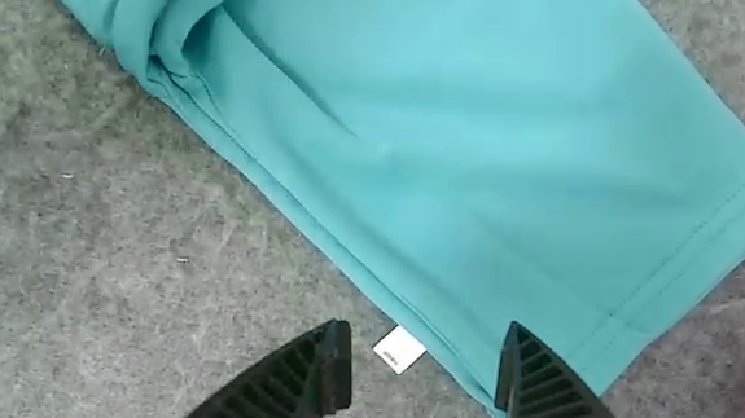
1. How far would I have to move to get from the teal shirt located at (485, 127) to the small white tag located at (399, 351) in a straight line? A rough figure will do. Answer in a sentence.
As the crow flies, the teal shirt located at (485, 127) to the small white tag located at (399, 351) is 9 centimetres.
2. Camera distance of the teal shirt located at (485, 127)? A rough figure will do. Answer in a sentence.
Looking through the camera, the teal shirt located at (485, 127) is about 21 centimetres away.
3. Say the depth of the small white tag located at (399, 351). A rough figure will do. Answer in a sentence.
The small white tag located at (399, 351) sits 22 centimetres from the camera.
